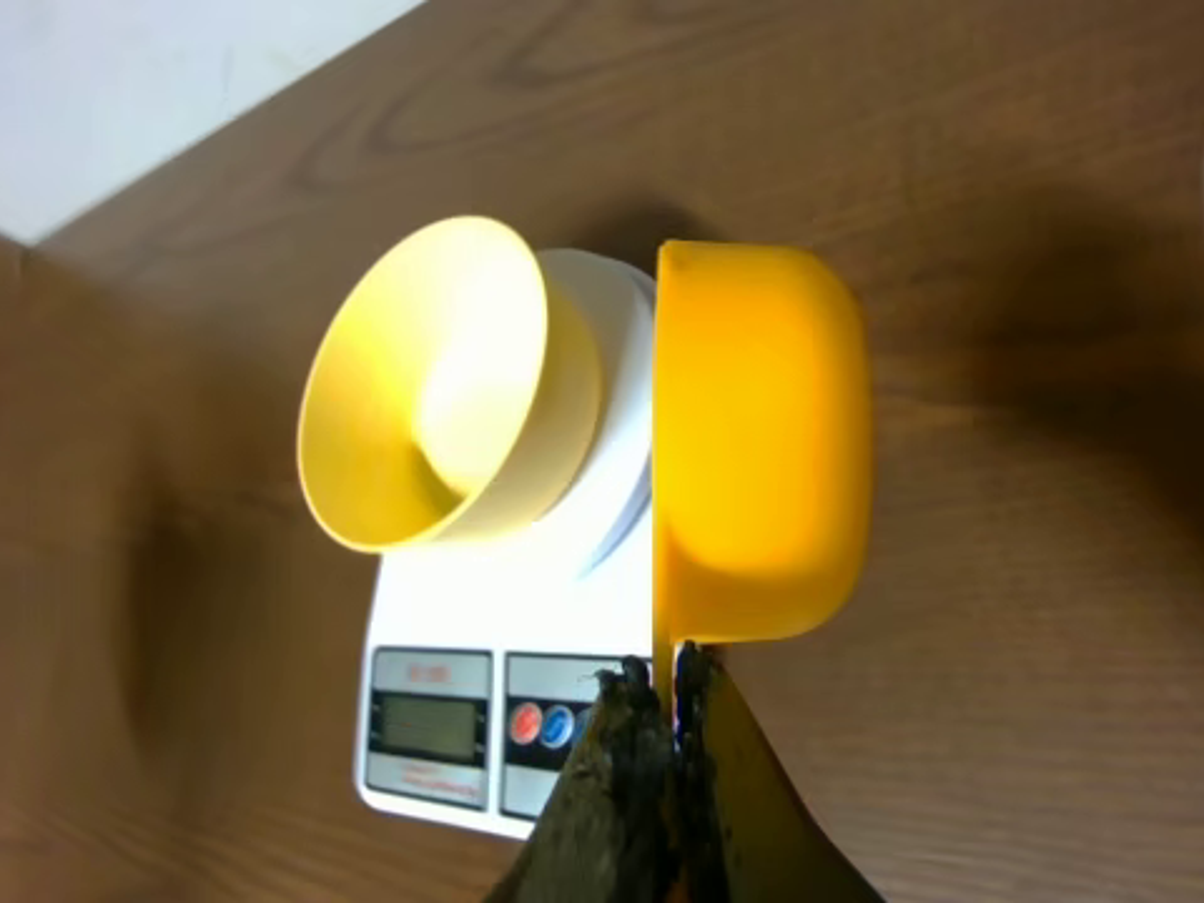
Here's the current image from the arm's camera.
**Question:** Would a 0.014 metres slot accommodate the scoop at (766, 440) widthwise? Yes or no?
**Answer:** No

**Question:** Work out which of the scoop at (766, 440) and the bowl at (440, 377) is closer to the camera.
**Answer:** The scoop

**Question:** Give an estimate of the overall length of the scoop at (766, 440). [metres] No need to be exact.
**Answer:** 0.05 metres

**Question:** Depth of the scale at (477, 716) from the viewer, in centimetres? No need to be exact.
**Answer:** 30 centimetres

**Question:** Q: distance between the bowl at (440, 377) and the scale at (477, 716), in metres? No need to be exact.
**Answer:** 0.13 metres

